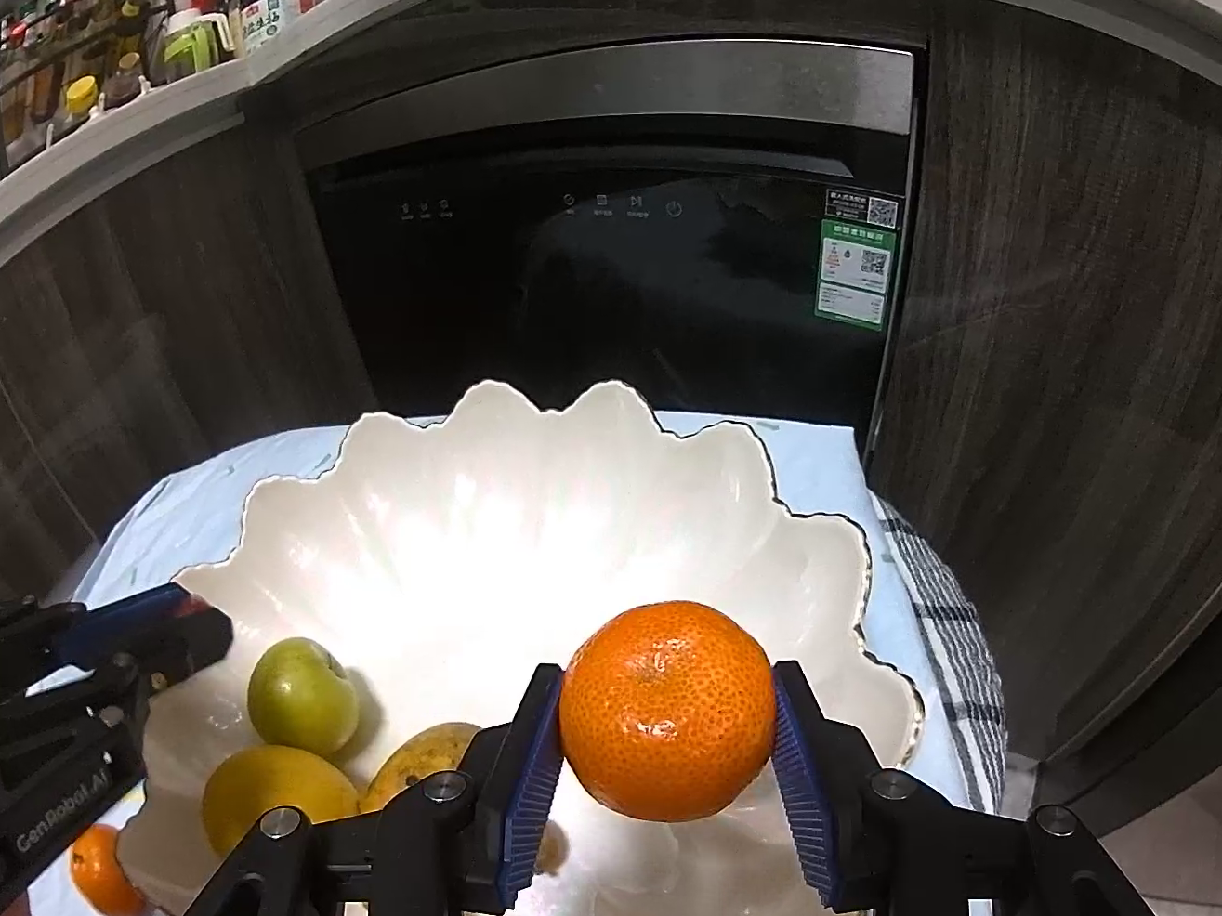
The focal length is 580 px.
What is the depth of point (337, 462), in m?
0.239
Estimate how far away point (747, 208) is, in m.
0.307
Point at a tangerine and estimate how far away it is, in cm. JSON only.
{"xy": [665, 698], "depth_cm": 9.7}
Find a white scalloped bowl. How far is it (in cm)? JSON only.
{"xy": [464, 551], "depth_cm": 25.2}
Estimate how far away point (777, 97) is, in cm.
24.7
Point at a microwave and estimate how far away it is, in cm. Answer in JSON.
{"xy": [686, 219], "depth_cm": 33.1}
